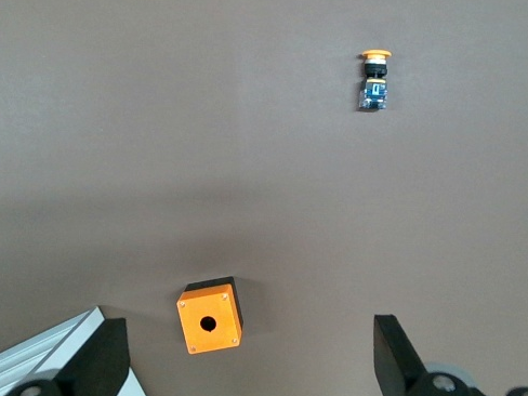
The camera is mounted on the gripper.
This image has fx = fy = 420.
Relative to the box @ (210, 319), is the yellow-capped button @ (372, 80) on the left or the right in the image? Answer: Right.
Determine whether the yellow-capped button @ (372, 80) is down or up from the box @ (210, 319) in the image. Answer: Up.
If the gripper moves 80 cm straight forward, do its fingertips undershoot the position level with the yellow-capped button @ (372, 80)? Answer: No.
